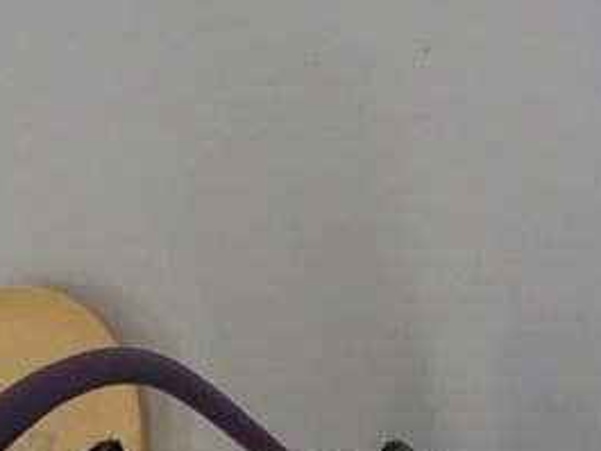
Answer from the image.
How far off is the point at column 182, row 295 from the point at column 212, row 205 (inches)? Format: JSON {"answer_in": 2.2}
Can you measure the point at column 189, row 343 to the point at column 511, row 214 (inches)? Format: JSON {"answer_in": 7.4}
For the log: distance between the point at column 198, row 341 and the point at column 48, row 431 (inches)? Format: JSON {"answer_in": 4.1}
For this image, determine the depth of the point at column 189, row 343. In inches, please. Format: JSON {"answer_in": 19.6}
Give me the depth of the point at column 350, row 182. In inches, please. Format: JSON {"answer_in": 19.6}
How far from the camera would you say the point at column 182, row 295 is (inches)? Format: JSON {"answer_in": 20.1}
